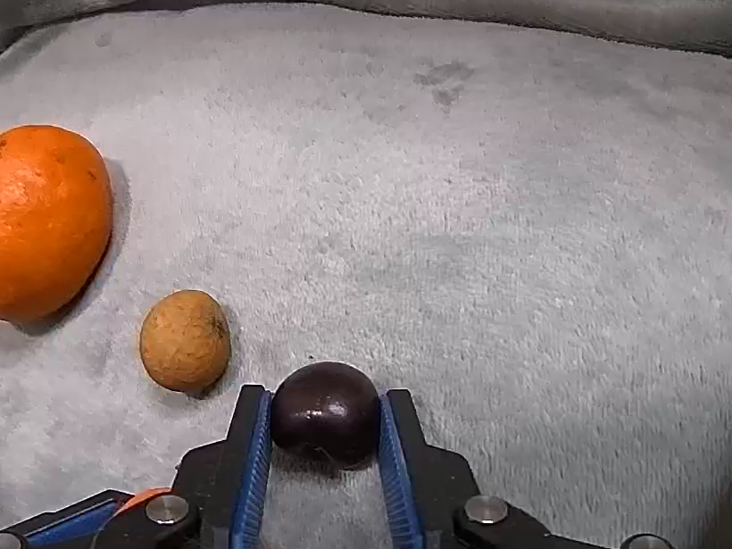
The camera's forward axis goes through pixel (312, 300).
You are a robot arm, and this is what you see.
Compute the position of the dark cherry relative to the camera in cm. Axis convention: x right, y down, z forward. (0.1, 3.3, 11.6)
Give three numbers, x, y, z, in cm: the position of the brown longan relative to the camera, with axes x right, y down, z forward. (-3.3, 1.9, 13.6)
